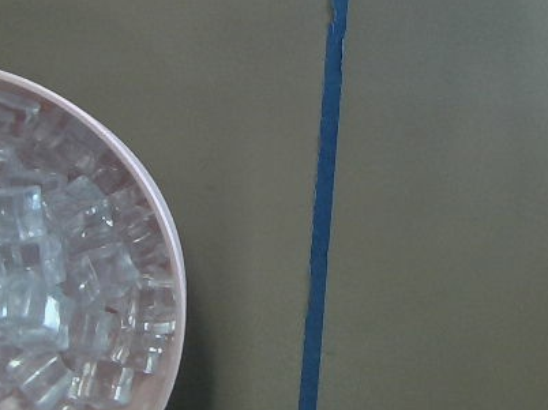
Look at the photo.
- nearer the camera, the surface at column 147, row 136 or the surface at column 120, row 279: surface at column 120, row 279
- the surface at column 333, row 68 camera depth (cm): 34
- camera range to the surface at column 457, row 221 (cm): 34
